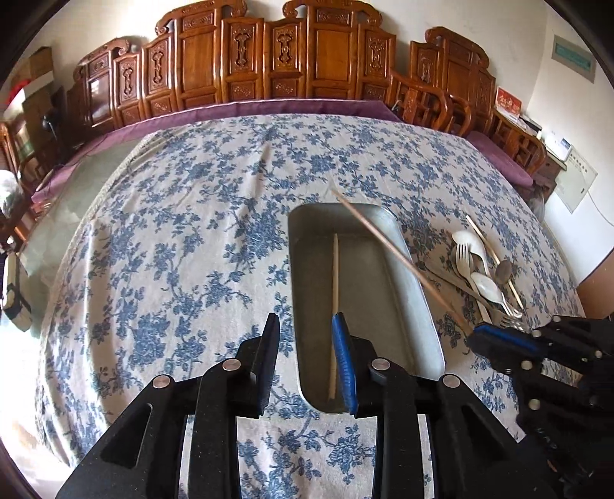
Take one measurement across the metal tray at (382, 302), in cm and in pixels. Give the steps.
True size ~ 13.0 cm
Edges: (293, 318), (414, 277)
Size in pixels = sqrt((414 - 293)**2 + (318 - 277)**2) = 128 px
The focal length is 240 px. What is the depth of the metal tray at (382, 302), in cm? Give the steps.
Depth = focal length * true size / size in pixels = 240 * 13.0 / 128 = 24.4 cm
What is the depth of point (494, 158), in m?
0.774
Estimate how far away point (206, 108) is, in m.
0.923
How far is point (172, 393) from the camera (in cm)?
6.3
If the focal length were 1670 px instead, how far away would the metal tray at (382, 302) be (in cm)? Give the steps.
Depth = focal length * true size / size in pixels = 1670 * 13.0 / 128 = 169.6 cm
